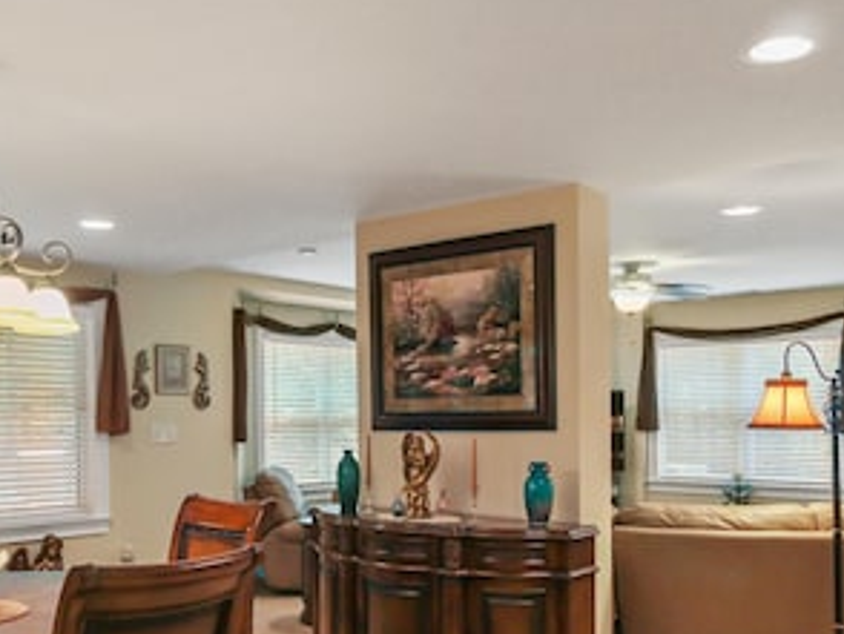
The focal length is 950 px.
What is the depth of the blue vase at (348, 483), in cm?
431.2
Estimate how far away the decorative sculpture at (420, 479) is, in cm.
428.1
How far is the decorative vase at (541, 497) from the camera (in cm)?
380.9
